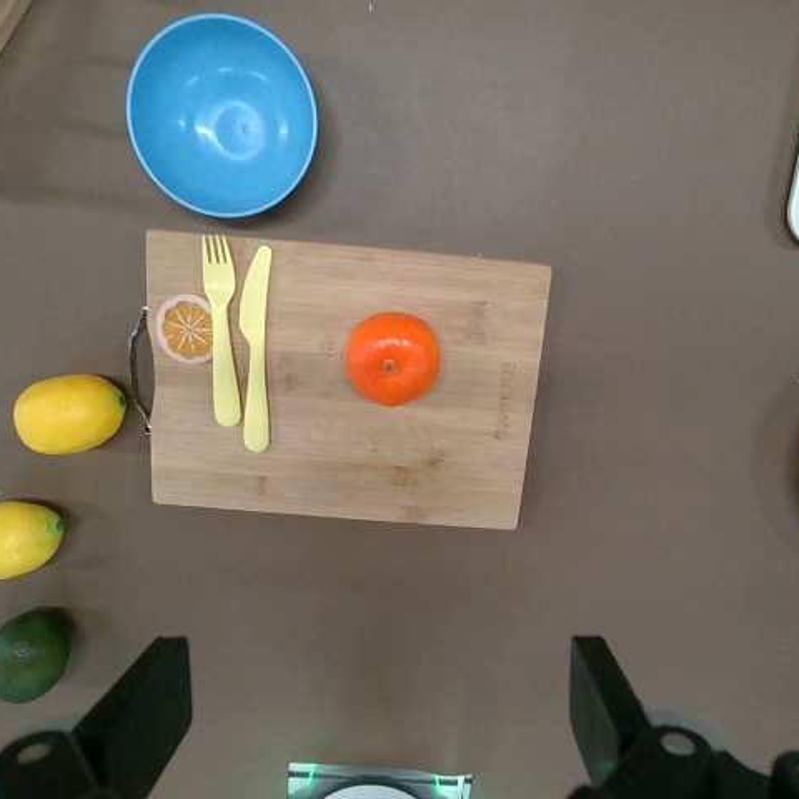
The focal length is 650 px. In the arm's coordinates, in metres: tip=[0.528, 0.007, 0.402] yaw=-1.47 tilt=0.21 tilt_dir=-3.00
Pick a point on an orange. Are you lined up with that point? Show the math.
Orange: pixel (393, 348)
Going straight down, the gripper lands at: (404, 357)
Error right in the image ≈ -0.007 m
Error up in the image ≈ 0.007 m
Image right, in the arm's axes = (cos(yaw), sin(yaw)) = (cos(-1.47), sin(-1.47)) = (0.101, -0.995)
Image up, in the arm's axes = (-sin(yaw), cos(yaw)) = (0.995, 0.101)
Move = error right * image right + error up * image up = -0.007 * (0.101, -0.995) + 0.007 * (0.995, 0.101) = (0.006, 0.008) m
Target = tip + move = (0.528, 0.007) + (0.006, 0.008) = (0.534, 0.015) m
Distance to move = sqrt(0.006^2 + 0.008^2) = 0.010 m
Lined up (within 0.02 m)? 0.010 < 0.02, so yes
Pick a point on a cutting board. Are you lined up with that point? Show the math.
Cutting board: pixel (438, 458)
Going straight down, the gripper lands at: (404, 357)
Error right in the image ≈ 0.027 m
Error up in the image ≈ -0.104 m
Image right, in the arm's axes = (cos(yaw), sin(yaw)) = (cos(-1.47), sin(-1.47)) = (0.101, -0.995)
Image up, in the arm's axes = (-sin(yaw), cos(yaw)) = (0.995, 0.101)
Move = error right * image right + error up * image up = 0.027 * (0.101, -0.995) + (-0.104) * (0.995, 0.101) = (-0.101, -0.037) m
Target = tip + move = (0.528, 0.007) + (-0.101, -0.037) = (0.427, -0.030) m
Distance to move = sqrt((-0.101)^2 + (-0.037)^2) = 0.108 m
Lined up (within 0.02 m)? 0.108 >= 0.02, so no
